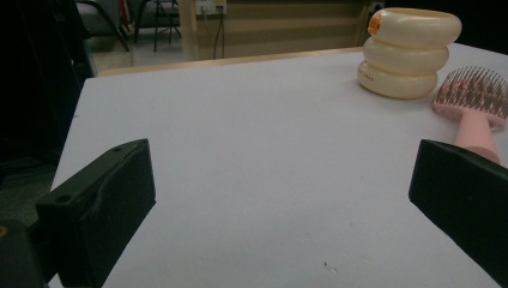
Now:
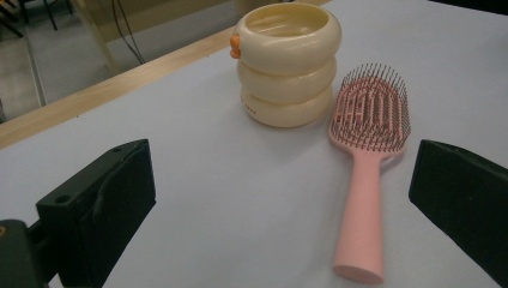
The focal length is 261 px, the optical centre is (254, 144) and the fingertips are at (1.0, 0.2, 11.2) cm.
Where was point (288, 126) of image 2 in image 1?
[398, 96]
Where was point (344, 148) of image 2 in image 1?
[451, 109]
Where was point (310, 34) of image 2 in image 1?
[437, 18]
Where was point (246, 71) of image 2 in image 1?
[373, 44]
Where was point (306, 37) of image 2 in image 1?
[434, 19]
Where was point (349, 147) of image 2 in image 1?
[457, 107]
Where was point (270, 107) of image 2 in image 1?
[386, 76]
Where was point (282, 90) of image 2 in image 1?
[402, 60]
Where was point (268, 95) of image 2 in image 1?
[390, 63]
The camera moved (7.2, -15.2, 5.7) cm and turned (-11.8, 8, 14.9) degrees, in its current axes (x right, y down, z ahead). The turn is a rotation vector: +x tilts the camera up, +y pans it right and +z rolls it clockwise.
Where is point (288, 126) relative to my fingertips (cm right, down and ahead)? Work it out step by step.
In image 1: (398, 96)
Lens distortion: small
Corrected for the turn = (398, 96) rotated by (11.8, -8, -14.9) degrees = (339, 11)
Parallax in y = 11 - 126 = -115 px
Pixels from centre = 11 - 144 = -133 px
Depth = (focal length * move down - pixels from centre * move ahead) / parallax = (261 * (-15.2) - (-133) * 5.7) / (-115) = (-3967.2 - (-758.1)) / (-115) = -3209.1 / (-115) = 27.9 cm
Right of the camera = (x - centre x) * depth / focal length = (288 - 254) * 27.9 / 261 = 3.6 cm
Down from the camera = (y - centre y) * depth / focal length = (126 - 144) * 27.9 / 261 = -1.9 cm
Offset = (right, down, depth) - fingertips = (3.6, -1.9, 27.9) - (1.0, 0.2, 11.2) = (2.6, -2.1, 16.7) cm
Between the fingers? no
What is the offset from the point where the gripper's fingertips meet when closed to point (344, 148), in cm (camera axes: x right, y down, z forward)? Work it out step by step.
In image 1: (451, 109)
Lens distortion: small
Corrected for the turn = (451, 109) rotated by (11.8, -8, -14.9) degrees = (388, 13)
Parallax in y = 13 - 148 = -135 px
Pixels from centre = 13 - 144 = -131 px
Depth = (focal length * move down - pixels from centre * move ahead) / parallax = (261 * (-15.2) - (-131) * 5.7) / (-135) = (-3967.2 - (-746.7)) / (-135) = -3220.5 / (-135) = 23.9 cm
Right of the camera = (x - centre x) * depth / focal length = (344 - 254) * 23.9 / 261 = 8.2 cm
Down from the camera = (y - centre y) * depth / focal length = (148 - 144) * 23.9 / 261 = 0.4 cm
Offset = (right, down, depth) - fingertips = (8.2, 0.4, 23.9) - (1.0, 0.2, 11.2) = (7.2, 0.2, 12.7) cm
Between the fingers? no
